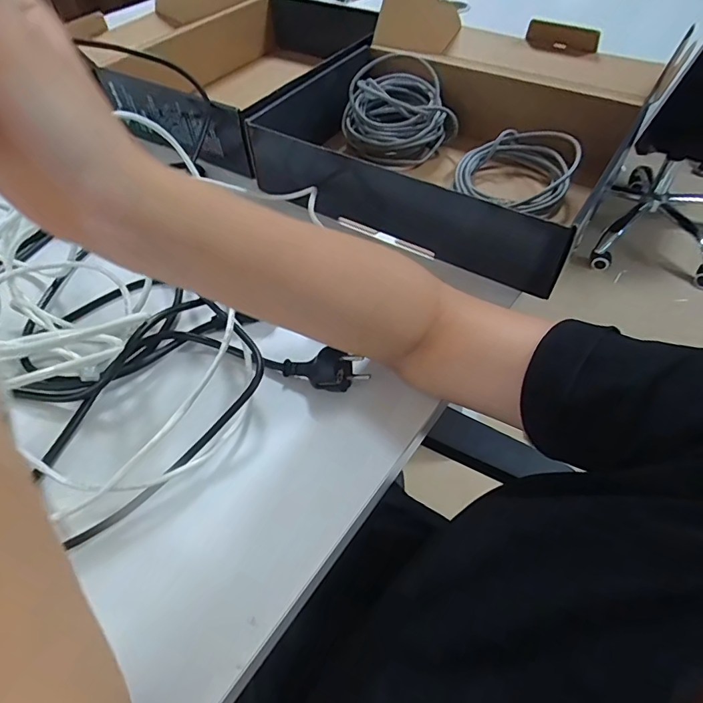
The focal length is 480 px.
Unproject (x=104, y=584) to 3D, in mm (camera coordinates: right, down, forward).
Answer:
(-140, 132, 270)

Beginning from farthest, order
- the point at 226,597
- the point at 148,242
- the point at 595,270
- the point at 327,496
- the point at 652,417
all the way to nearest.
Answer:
the point at 595,270
the point at 327,496
the point at 226,597
the point at 652,417
the point at 148,242

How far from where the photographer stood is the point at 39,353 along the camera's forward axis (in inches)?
15.18

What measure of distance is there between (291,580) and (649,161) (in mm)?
2068

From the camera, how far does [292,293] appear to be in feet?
0.878

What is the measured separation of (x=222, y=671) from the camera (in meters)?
0.254

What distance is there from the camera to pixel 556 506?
0.262 meters

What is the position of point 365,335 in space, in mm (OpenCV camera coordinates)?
(9, -10, 309)

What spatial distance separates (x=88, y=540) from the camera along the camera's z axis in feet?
0.955

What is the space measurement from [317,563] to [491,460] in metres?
0.266

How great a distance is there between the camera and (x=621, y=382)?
0.842 ft

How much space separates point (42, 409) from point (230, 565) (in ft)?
0.647

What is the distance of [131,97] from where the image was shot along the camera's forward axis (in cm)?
58.1

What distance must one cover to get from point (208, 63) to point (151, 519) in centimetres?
75.3

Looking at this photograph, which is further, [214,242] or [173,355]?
[173,355]

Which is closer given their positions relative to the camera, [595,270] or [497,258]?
[497,258]

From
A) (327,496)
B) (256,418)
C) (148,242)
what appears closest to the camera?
(148,242)

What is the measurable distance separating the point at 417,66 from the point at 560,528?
516 millimetres

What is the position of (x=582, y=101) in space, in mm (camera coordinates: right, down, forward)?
(243, -263, 501)

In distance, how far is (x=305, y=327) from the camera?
0.970 feet

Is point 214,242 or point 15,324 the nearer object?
point 214,242

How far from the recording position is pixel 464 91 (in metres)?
0.570

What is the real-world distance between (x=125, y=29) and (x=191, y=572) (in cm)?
99.8
